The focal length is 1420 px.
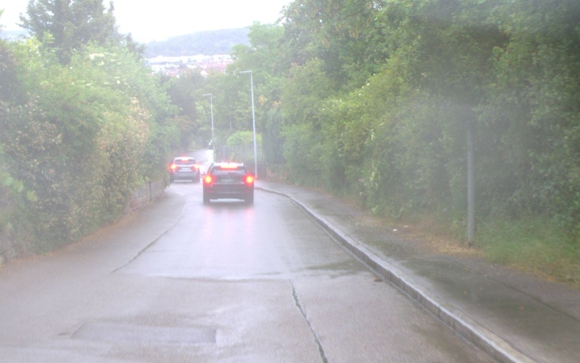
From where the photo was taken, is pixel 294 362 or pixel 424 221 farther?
pixel 424 221

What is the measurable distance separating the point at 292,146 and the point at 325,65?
16.2 metres

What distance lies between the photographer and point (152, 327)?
12461mm

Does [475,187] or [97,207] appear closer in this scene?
[475,187]

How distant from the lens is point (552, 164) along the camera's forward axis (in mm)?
17644

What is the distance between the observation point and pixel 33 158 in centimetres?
2338

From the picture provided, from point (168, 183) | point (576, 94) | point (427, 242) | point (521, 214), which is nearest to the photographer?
point (576, 94)

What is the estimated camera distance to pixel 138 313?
548 inches

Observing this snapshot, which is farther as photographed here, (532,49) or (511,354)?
(532,49)

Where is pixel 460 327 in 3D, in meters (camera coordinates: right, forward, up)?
(1.55, 12.91, -1.32)

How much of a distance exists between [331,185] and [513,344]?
4413cm

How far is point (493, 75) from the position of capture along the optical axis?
20.5 metres

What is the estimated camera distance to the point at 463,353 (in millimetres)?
11312

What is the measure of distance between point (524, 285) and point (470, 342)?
12.2ft

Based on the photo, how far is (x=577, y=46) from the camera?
15792 mm

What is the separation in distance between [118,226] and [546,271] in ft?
48.6

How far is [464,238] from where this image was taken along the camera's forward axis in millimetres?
23350

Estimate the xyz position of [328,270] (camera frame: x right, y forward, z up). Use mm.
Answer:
(537, 19694, -1226)

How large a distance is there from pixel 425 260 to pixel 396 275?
430 mm

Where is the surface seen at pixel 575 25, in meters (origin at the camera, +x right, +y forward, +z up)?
(3.14, 15.67, 1.70)

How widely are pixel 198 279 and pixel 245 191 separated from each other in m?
30.9

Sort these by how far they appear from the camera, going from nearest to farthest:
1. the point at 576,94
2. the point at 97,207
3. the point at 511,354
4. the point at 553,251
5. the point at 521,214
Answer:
the point at 511,354
the point at 576,94
the point at 553,251
the point at 521,214
the point at 97,207

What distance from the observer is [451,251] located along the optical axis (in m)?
20.2
